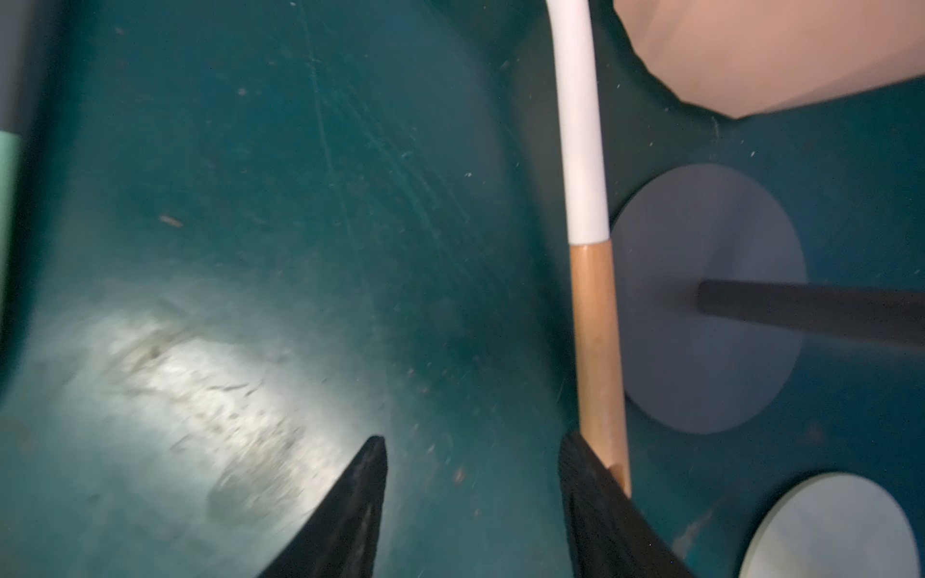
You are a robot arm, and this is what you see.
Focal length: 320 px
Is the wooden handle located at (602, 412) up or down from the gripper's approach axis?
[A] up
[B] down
[B] down
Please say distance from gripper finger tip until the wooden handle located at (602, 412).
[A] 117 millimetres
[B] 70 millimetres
[B] 70 millimetres
